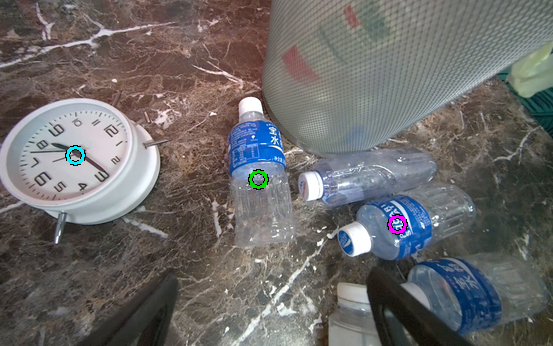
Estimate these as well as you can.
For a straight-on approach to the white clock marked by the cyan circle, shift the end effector 0.18m left and 0.01m up.
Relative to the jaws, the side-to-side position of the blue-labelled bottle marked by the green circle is 0.01m left.
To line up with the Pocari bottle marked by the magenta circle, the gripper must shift right.
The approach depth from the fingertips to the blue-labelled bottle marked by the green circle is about 0.11m.
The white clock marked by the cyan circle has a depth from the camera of 0.18m.
